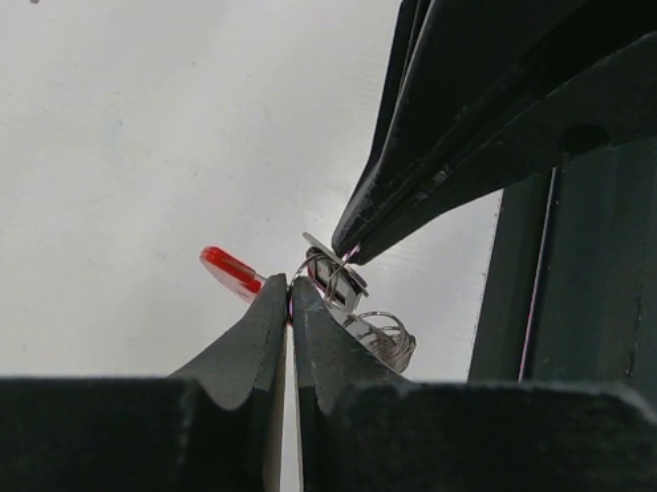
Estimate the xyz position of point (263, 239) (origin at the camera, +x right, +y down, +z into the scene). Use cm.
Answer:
(-4.7, -0.5, 37.6)

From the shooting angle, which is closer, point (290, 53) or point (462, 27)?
point (462, 27)

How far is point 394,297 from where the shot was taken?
0.364 m

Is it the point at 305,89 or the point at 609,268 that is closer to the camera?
the point at 609,268

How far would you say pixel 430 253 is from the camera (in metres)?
0.371

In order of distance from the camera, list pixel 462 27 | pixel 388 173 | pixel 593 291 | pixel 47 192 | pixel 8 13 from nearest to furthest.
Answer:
pixel 462 27 < pixel 388 173 < pixel 593 291 < pixel 47 192 < pixel 8 13

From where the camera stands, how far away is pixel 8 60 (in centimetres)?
41.9

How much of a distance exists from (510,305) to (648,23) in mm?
309

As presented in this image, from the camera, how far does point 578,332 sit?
354 millimetres

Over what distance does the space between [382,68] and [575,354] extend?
248mm

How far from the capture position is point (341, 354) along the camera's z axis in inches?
3.55

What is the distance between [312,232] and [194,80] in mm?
161

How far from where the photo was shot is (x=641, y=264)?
1.189 feet

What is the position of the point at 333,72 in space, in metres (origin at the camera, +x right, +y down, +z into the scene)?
(0.004, -0.138, 0.409)

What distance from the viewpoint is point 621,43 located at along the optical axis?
3.04 inches

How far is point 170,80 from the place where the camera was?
1.348ft

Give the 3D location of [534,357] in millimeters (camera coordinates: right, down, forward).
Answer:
(135, 73, 352)

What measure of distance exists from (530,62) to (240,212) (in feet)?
1.012

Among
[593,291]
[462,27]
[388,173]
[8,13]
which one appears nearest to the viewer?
[462,27]

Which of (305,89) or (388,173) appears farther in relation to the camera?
(305,89)

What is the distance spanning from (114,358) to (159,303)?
4.9 centimetres

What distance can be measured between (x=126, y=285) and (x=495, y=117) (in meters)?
0.326

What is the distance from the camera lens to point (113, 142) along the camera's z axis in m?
0.398
